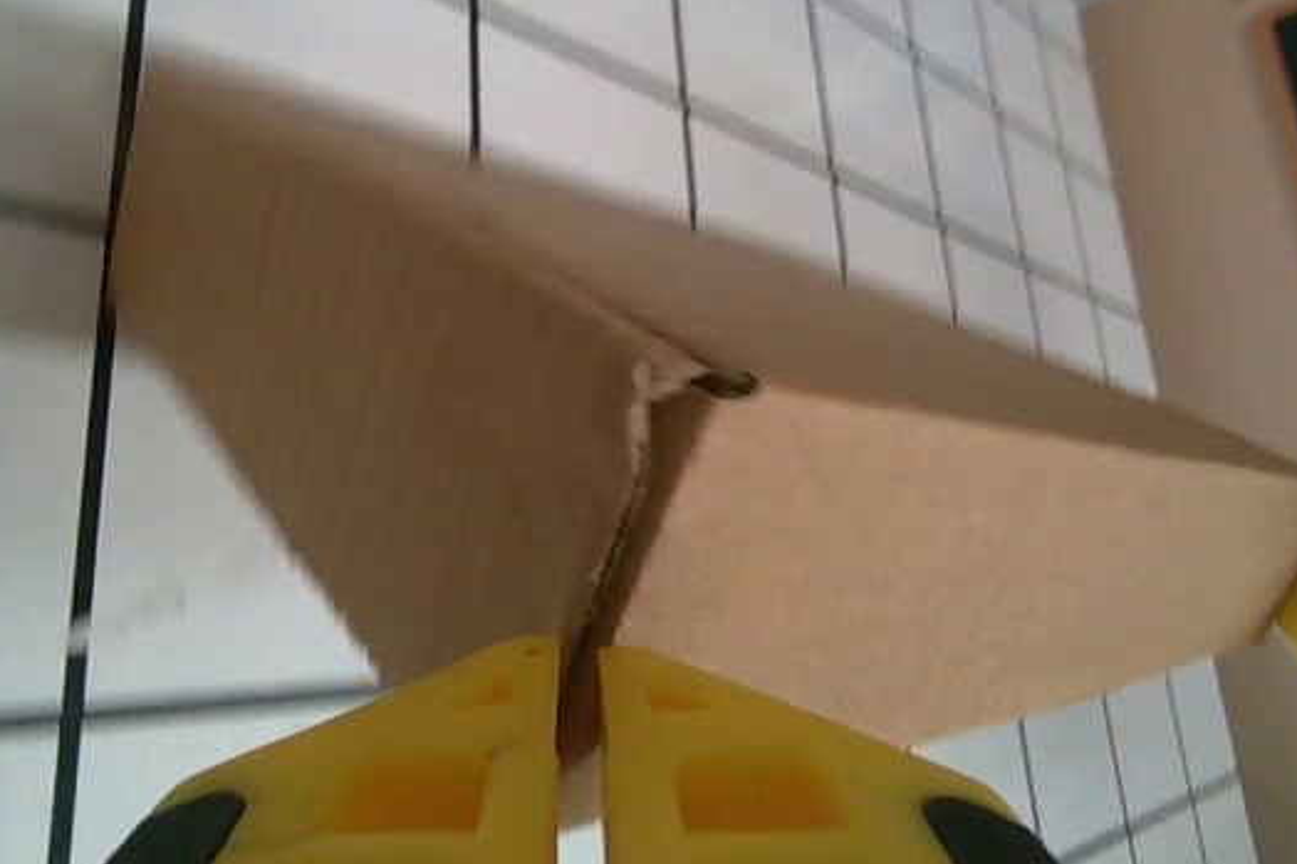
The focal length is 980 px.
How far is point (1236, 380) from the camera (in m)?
0.697
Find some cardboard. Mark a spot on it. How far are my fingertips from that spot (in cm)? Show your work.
Where the fingertips would meet: at (581, 691), depth ≈ 9.4 cm
Cardboard: at (469, 377), depth ≈ 10.7 cm
Ahead = object depth − fingertip depth = 10.7 − 9.4 = 1.3 cm
Right of the fingertips ≈ -1.2 cm
Down from the fingertips ≈ -3.0 cm
Total distance = √(ahead² + right² + down²) = √(1.3² + (-1.2)² + (-3.0)²) = 3.5 cm
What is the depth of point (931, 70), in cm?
54.1
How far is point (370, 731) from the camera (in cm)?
7.3
